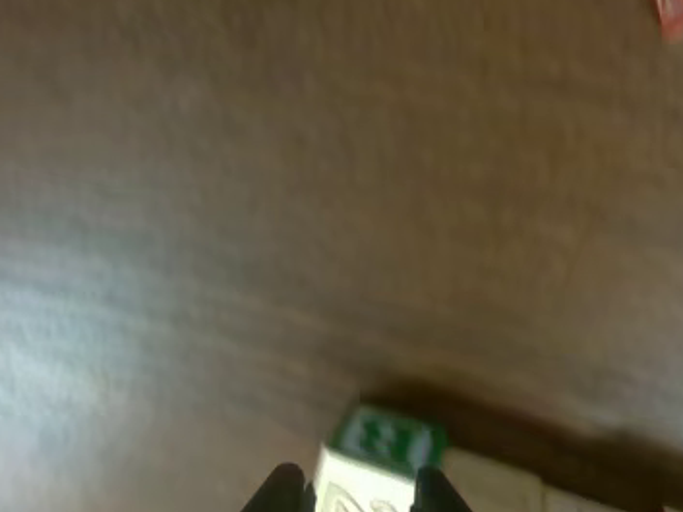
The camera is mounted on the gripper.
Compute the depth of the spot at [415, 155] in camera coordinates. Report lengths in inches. 6.6 in
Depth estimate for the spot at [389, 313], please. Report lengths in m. 0.180 m
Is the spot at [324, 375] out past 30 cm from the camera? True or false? false
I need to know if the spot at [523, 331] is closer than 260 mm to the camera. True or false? true
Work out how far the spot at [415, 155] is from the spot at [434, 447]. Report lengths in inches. 3.2 in
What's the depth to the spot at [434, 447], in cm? 17.5 cm
